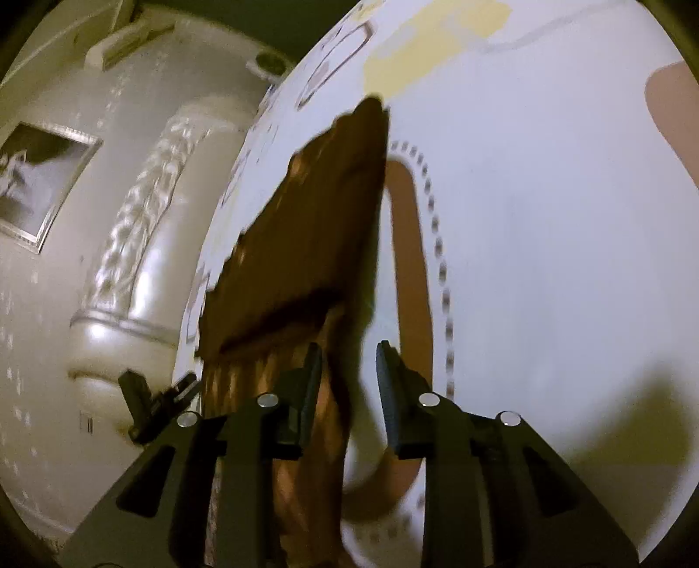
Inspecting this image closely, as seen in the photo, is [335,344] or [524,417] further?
[335,344]

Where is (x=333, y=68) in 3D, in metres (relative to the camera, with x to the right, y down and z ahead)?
(-0.034, -0.445, 0.432)

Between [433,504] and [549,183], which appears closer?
[433,504]

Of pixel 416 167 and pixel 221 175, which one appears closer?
pixel 416 167

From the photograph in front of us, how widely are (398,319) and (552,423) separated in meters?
0.088

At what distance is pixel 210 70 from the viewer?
5.398 ft

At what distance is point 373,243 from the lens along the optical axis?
16.5 centimetres

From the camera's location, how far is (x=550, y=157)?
0.278 feet

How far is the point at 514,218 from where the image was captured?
9.6 centimetres

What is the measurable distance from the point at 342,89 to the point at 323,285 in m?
0.343

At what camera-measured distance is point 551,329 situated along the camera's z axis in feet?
0.240

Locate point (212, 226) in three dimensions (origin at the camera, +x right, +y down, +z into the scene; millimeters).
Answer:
(-592, -234, 1031)

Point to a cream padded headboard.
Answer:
(131, 262)

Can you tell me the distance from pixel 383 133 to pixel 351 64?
318 mm

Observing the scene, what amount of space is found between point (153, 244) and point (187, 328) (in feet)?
1.648

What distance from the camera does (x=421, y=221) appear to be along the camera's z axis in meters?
0.139

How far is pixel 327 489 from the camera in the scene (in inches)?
4.59

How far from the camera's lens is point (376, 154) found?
0.574ft
